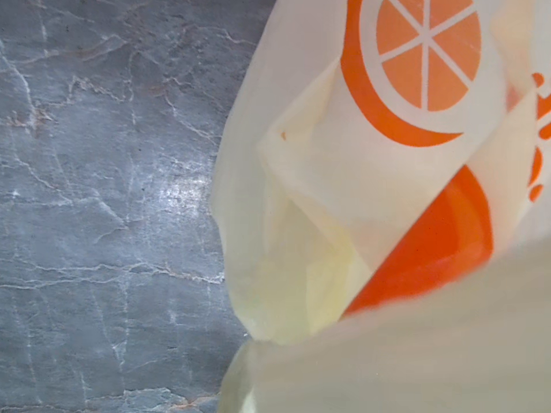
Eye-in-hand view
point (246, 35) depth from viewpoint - 12 cm
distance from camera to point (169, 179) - 15 cm
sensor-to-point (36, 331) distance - 18 cm
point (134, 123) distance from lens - 14 cm
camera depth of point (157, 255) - 16 cm
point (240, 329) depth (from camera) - 18 cm
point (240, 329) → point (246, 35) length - 11 cm
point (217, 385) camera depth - 19 cm
